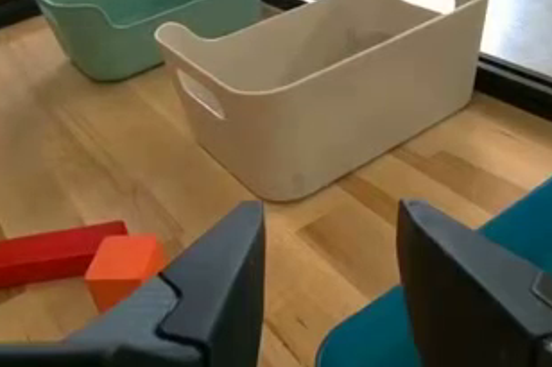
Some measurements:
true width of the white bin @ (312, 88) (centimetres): 20.1
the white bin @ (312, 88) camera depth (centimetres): 30.7
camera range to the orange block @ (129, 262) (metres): 0.280
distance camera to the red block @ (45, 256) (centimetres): 31.7
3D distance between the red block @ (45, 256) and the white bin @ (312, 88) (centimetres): 17.3
